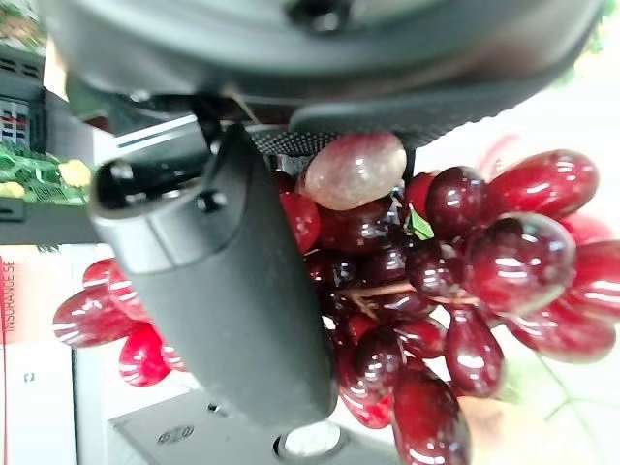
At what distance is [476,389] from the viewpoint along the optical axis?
0.375 feet

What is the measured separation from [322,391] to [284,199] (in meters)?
0.06

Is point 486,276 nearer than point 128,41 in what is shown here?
No

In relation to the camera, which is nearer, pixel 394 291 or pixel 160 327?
pixel 160 327

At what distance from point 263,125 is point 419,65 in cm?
3.7

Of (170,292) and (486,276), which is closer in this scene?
(170,292)

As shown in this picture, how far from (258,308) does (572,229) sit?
11.1 cm

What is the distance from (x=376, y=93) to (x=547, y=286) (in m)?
0.08

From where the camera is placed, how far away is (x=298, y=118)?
0.07m

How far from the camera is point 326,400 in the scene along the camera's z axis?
0.281 feet

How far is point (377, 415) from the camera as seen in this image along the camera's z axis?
0.390 feet

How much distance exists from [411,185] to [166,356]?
0.335ft

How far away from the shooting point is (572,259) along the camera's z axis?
89 millimetres

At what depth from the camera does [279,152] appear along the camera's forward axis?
8.8 cm

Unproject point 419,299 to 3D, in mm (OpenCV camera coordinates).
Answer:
(39, 21, 105)

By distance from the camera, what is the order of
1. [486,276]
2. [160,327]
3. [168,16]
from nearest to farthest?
[168,16] → [160,327] → [486,276]

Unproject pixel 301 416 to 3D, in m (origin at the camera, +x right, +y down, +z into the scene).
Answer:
(-0.002, 0.048, 0.081)

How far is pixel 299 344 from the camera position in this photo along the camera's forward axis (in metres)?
0.07

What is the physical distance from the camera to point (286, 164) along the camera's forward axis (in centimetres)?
10.2

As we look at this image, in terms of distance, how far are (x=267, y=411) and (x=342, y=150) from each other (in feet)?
0.24

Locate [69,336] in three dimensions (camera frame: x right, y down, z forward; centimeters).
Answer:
(-8.6, 3.4, 10.5)

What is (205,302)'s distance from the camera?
0.199ft

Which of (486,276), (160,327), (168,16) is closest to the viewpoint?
(168,16)
